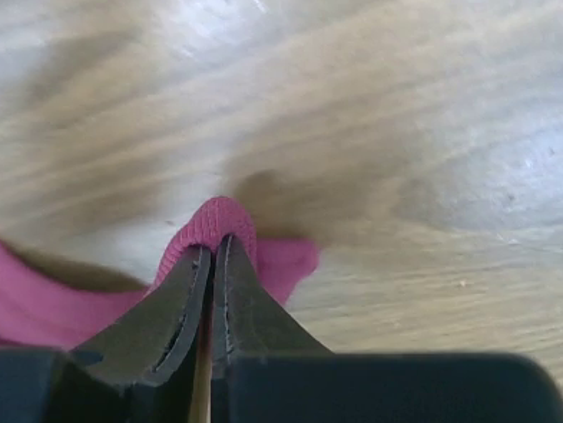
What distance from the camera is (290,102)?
0.512 feet

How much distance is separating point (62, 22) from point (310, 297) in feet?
0.363

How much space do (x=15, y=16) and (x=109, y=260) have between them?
0.266 feet

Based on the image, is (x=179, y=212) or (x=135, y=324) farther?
(x=179, y=212)

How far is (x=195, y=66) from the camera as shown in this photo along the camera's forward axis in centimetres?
15.6

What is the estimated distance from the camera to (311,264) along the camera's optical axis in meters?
0.171

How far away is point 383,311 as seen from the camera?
0.176m

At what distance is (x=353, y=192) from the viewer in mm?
163

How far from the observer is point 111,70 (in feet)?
0.525

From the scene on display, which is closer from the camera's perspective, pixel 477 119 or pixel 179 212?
pixel 477 119

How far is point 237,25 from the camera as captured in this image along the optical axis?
0.492 feet

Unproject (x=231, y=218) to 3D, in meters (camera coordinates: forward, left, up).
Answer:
(0.143, 0.013, -0.002)

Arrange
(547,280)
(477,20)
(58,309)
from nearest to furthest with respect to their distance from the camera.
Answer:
(477,20) < (547,280) < (58,309)

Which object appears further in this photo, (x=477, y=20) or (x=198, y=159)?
(x=198, y=159)

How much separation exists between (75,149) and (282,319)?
0.354 feet

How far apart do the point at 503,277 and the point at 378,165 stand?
48 millimetres

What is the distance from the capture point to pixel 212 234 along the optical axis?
13.8 cm

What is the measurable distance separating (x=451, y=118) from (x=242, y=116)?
5.6cm

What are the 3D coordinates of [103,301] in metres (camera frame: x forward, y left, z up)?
(0.187, 0.060, -0.030)

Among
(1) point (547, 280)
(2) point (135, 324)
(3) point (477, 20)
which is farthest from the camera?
(1) point (547, 280)

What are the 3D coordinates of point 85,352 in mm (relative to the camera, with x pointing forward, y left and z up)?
(76, 27, -19)

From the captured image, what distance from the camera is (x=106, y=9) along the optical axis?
0.153 meters

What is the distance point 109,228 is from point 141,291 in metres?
0.024
